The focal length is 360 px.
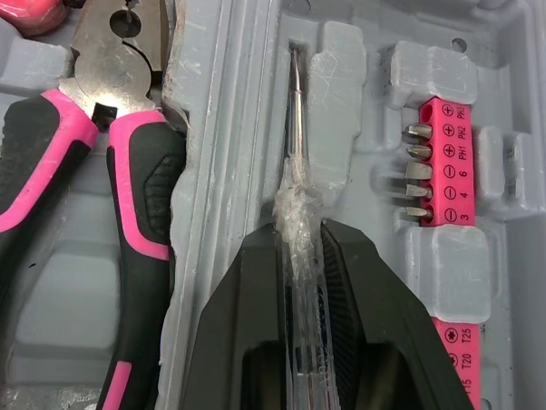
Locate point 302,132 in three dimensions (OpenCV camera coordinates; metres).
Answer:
(0.009, -0.023, 0.115)

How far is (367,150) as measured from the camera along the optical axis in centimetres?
12.8

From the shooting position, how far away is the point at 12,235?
0.090 metres

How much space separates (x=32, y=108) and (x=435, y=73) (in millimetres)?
130

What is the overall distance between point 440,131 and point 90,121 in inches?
4.53

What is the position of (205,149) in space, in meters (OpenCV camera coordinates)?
(-0.020, -0.016, 0.103)

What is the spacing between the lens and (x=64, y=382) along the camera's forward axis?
0.319ft

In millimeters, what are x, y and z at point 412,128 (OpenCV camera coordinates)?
(50, -28, 126)

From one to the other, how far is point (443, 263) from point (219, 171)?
7.5 centimetres

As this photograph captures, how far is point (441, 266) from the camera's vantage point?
0.110 meters

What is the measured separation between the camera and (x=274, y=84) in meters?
0.114

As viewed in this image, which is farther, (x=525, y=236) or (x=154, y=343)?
(x=525, y=236)

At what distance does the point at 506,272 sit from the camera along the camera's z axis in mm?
135

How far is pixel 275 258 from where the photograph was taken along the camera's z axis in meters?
0.079

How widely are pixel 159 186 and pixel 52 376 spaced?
60mm

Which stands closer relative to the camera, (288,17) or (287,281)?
(287,281)

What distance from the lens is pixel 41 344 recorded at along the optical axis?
98 mm

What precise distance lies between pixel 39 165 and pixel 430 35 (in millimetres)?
154

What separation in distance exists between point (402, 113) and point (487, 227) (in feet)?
0.184

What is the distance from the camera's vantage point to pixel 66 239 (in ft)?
0.342
